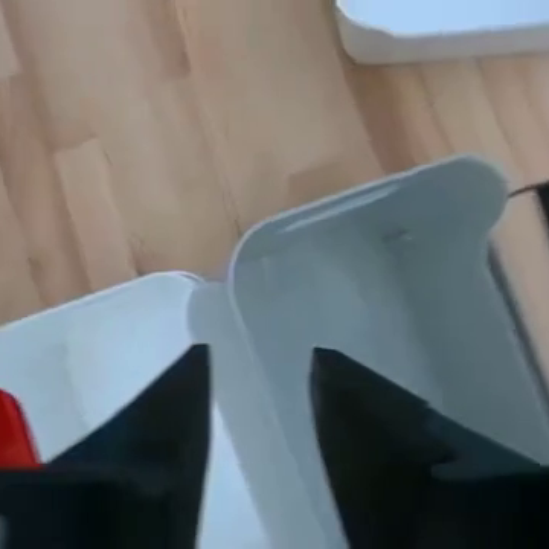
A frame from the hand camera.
Moving the white basket @ (360, 279) away from the photo's centre by pulling: which side is the puller on, left or right?
Answer: right
Turned upside down by a half turn, would the image show the white basket @ (360, 279) in its left half?
Answer: yes
